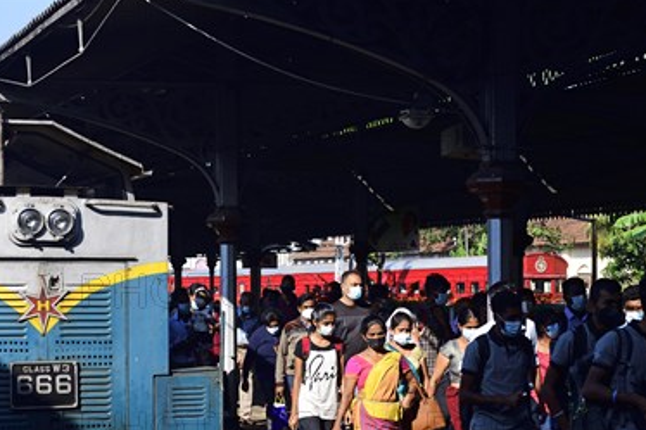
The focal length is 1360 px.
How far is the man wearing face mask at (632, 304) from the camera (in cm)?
928.9
